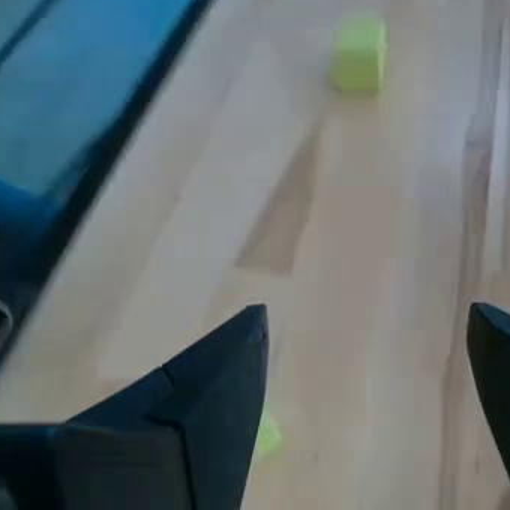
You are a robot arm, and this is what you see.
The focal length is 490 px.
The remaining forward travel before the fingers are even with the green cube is 22.0 centimetres.
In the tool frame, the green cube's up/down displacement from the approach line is 6.0 centimetres up.
